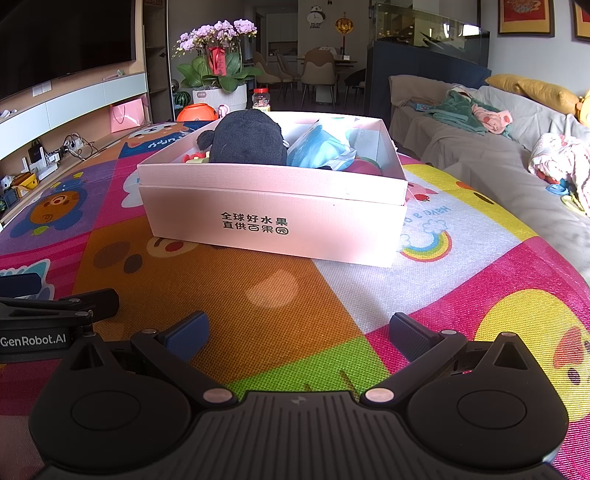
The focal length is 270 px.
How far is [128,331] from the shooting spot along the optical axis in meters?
0.14

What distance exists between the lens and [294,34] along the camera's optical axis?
13.539ft

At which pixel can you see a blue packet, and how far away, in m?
(319, 150), 0.217 m

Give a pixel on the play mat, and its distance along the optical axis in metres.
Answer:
(221,295), 0.168 metres

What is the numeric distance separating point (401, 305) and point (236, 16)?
5.39m

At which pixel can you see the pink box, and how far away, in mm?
(272, 217), 176 mm

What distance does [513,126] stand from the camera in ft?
3.42

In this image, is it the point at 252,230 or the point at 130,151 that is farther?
the point at 130,151

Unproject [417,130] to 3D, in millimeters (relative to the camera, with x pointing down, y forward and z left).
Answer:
(-567, 1137, -567)

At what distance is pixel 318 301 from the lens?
166 mm

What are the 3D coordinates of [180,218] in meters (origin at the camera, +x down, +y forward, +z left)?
(-0.023, 0.193, 0.089)

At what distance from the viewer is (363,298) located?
0.17m

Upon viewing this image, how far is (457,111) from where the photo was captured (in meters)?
1.07

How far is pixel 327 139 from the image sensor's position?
0.22 meters

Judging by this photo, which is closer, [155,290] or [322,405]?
[322,405]

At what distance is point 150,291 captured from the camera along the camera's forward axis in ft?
0.55

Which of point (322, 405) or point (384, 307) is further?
point (384, 307)

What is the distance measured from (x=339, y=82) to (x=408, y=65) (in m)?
2.33

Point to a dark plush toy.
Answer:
[245,138]

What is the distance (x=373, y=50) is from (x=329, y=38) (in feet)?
11.92

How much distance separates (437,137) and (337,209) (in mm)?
1030
